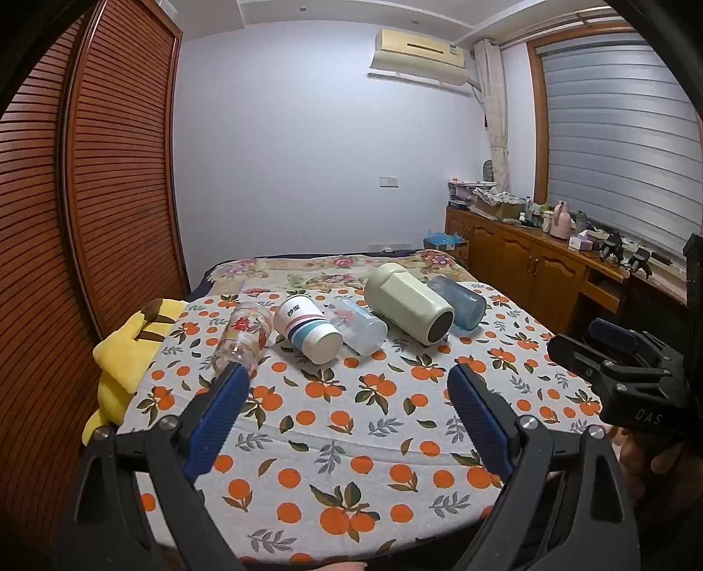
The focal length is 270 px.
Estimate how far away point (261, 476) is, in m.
0.19
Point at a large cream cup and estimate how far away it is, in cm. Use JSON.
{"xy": [409, 305], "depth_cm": 38.1}
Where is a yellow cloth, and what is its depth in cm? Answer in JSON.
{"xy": [128, 352], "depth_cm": 41.9}
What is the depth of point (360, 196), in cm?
223.3
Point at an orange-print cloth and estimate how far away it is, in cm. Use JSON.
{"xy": [352, 439], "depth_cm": 24.1}
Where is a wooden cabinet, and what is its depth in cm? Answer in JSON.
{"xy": [527, 255], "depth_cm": 144.4}
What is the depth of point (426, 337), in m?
0.37
